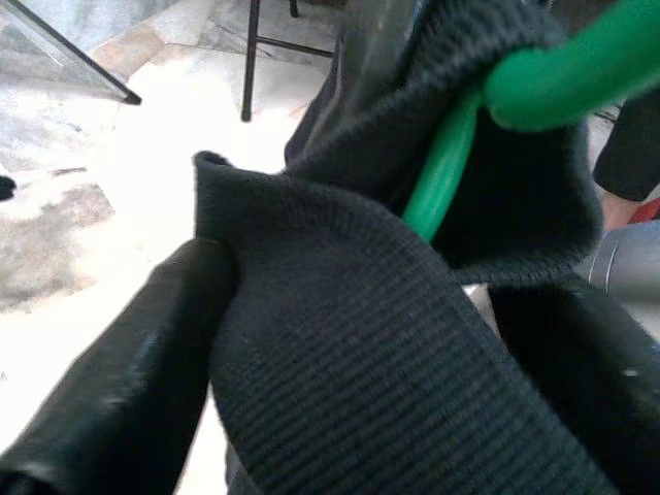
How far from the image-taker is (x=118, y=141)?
87.4 cm

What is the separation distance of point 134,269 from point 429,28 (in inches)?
31.98

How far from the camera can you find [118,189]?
2.739 ft

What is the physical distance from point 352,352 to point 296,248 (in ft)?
0.08

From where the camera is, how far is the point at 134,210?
821mm

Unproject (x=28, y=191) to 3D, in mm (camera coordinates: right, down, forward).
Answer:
(-596, -114, 814)

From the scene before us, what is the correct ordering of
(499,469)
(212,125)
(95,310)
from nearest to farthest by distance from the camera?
(499,469)
(95,310)
(212,125)

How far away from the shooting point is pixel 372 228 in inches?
2.49

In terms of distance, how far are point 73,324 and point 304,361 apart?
2.650 feet

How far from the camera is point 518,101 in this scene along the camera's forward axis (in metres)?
0.05

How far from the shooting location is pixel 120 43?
3.178 ft

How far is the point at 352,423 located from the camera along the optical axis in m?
0.06

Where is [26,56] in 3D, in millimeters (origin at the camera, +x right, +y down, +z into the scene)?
(-685, -437, 932)

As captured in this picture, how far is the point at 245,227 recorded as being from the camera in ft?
0.27

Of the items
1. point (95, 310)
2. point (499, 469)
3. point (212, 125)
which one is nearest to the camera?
point (499, 469)

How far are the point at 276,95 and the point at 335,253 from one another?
96.6 centimetres

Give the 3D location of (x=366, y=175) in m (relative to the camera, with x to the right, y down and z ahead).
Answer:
(0.006, -0.012, 0.068)

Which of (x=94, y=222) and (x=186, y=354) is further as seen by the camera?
(x=94, y=222)

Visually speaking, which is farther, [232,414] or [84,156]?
[84,156]

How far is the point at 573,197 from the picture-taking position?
6.4 centimetres

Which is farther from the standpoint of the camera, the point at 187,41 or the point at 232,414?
the point at 187,41

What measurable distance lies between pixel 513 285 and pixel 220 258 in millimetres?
55
